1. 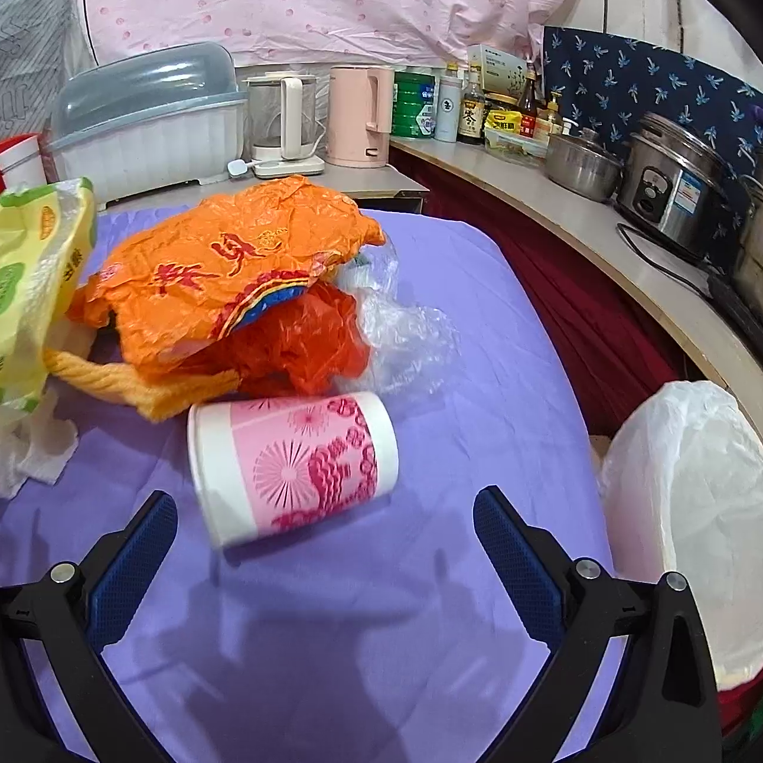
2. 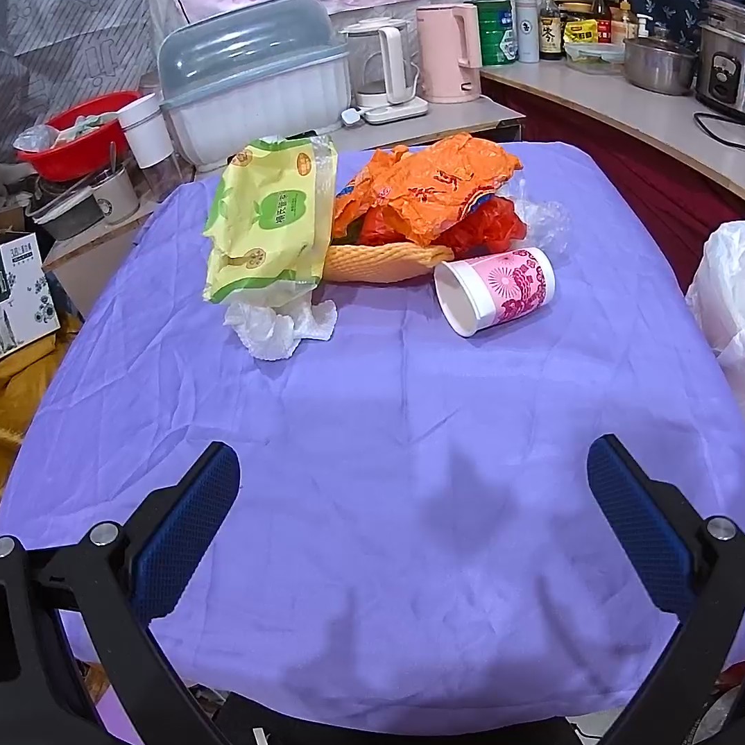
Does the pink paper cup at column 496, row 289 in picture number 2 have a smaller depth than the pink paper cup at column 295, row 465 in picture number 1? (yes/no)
no
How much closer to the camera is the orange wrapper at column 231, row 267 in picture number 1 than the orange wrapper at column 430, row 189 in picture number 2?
19.6 cm
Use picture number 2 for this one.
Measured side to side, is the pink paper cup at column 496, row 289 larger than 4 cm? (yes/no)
yes
